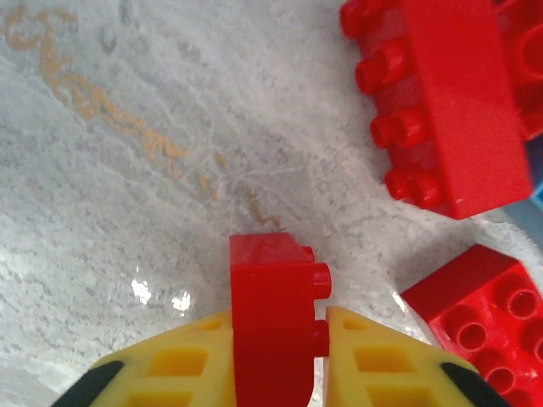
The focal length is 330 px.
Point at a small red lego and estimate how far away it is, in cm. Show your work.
Pixel: (271, 280)
Opposite edges: (232, 319), (316, 319)
Size in the image = 316 - 232 = 84 px
Real size ≈ 1.9 cm
Distance = focal length · real size / size in the image = 330 · 1.9 / 84 = 7.5 cm
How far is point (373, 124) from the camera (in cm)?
9.4
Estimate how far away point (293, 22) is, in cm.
9.8
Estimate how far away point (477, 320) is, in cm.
9.2
